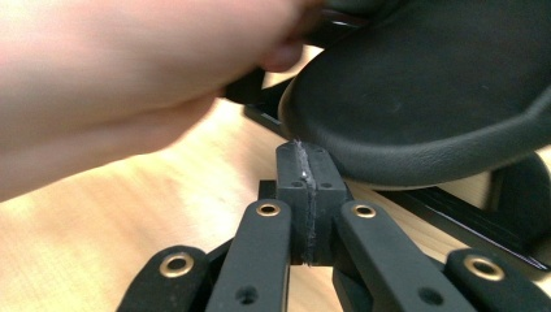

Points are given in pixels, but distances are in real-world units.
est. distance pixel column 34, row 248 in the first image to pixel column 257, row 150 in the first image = 16.0 cm.
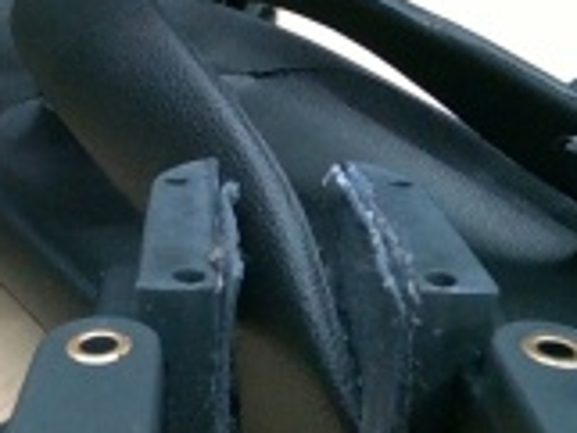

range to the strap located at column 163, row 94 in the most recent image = 11.8 cm.
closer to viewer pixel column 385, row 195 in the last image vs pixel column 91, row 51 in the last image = Pixel column 385, row 195 in the last image.
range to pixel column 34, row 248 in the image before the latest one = 15.7 cm.
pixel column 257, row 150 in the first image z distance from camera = 24.6 cm.
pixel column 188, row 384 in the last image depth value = 7.6 cm.
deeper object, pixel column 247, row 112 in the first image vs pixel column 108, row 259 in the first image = Pixel column 247, row 112 in the first image.
